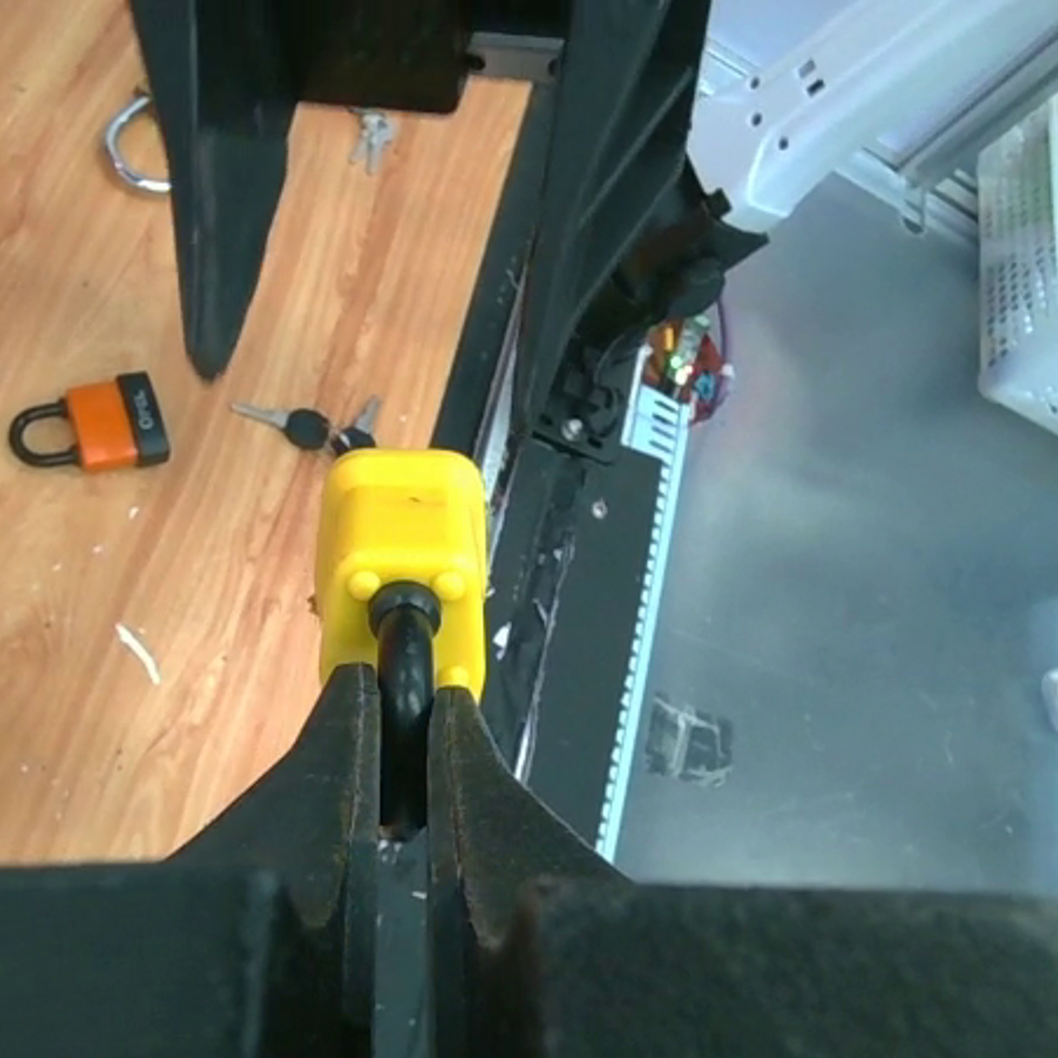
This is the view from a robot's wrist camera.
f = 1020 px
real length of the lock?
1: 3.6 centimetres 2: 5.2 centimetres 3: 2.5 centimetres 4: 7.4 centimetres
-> 4
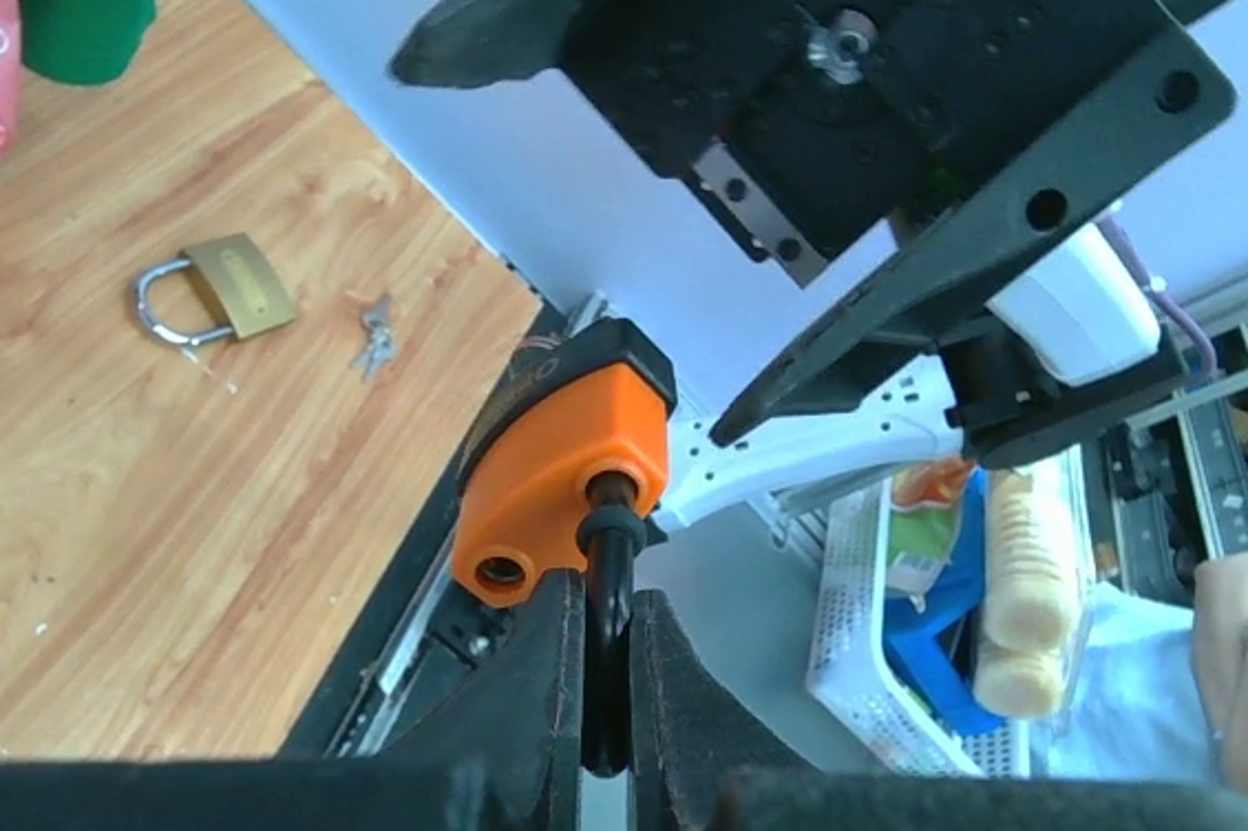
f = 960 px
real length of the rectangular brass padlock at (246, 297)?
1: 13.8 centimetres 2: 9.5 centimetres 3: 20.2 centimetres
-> 2
